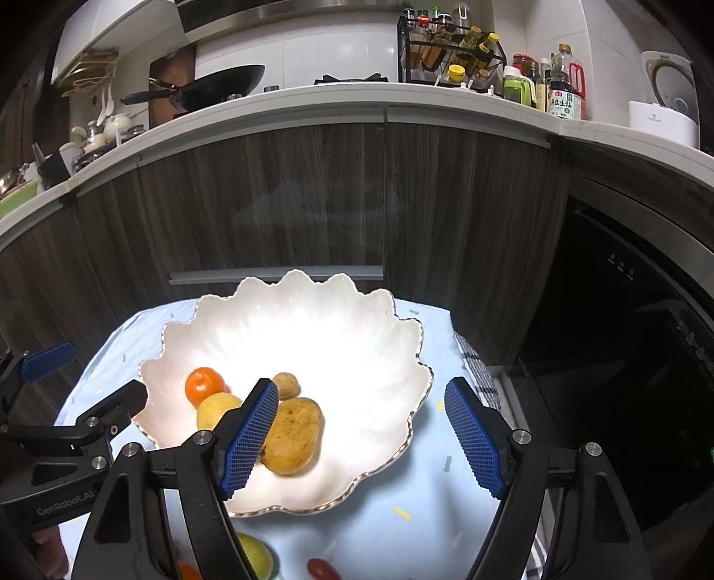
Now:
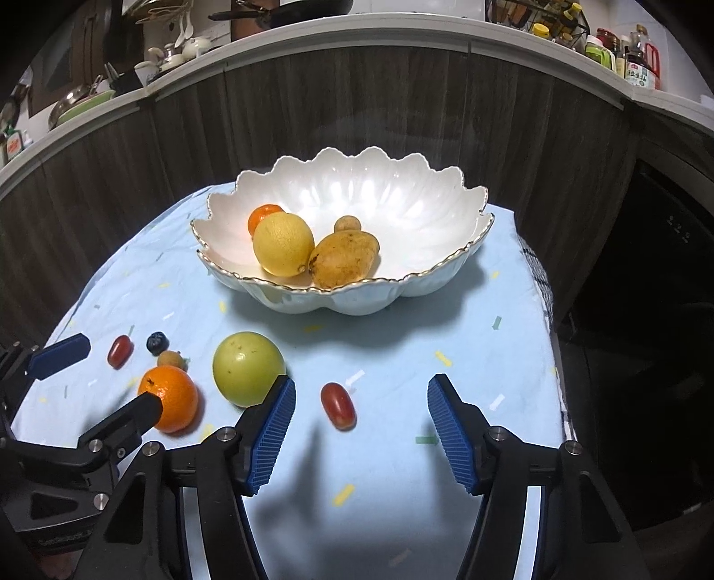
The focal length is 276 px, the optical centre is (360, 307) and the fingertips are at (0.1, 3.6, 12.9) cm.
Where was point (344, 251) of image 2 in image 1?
[289, 441]
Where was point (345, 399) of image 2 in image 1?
[327, 568]
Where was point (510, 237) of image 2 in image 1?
[450, 349]
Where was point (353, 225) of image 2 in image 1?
[290, 388]
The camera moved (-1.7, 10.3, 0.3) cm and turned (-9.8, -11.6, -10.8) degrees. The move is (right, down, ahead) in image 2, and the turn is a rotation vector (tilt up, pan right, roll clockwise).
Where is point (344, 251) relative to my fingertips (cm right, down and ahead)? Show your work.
Same point in image 1: (289, 441)
Lens distortion: too large to triangulate
Depth by eye ≈ 21.0 cm
Right of the camera = (x - centre x) · depth / focal length = (344 - 360) · 21.0 / 276 = -1.2 cm
Down from the camera = (y - centre y) · depth / focal length = (251 - 307) · 21.0 / 276 = -4.3 cm
Offset = (right, down, depth) - fingertips = (-1.2, -4.3, 21.0) - (0.1, 3.6, 12.9) = (-1.3, -7.9, 8.1) cm
Would the fingertips close on that exact spot? no
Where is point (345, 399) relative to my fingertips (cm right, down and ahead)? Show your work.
Same point in image 1: (327, 568)
Lens distortion: too large to triangulate
Depth by eye ≈ 15.7 cm
Right of the camera ≈ -0.9 cm
Down from the camera ≈ 5.4 cm
Offset = (right, down, depth) - fingertips = (-0.9, 5.4, 15.7) - (0.1, 3.6, 12.9) = (-1.0, 1.8, 2.8) cm
Would the fingertips close on that exact spot? no
